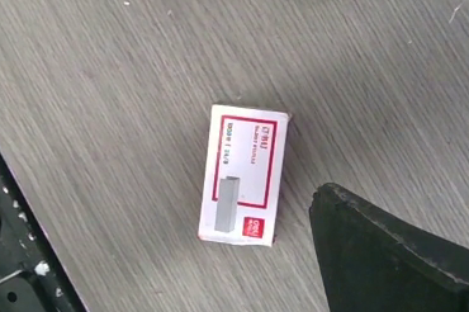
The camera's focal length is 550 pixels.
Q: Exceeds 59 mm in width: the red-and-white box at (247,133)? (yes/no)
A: no
